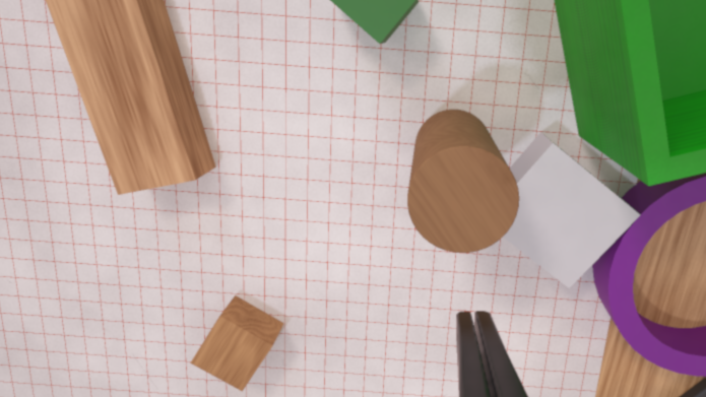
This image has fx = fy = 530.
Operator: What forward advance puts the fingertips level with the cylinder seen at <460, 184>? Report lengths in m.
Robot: 0.059 meters.
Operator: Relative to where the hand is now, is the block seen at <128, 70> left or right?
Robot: Left.
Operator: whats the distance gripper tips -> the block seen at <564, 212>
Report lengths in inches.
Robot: 4.9 inches.
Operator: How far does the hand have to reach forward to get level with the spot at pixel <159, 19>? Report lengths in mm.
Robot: 133 millimeters.
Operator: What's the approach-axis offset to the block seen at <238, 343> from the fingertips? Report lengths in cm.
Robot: 12.1 centimeters.
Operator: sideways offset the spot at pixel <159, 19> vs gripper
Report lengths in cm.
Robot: Left by 11.7 centimeters.
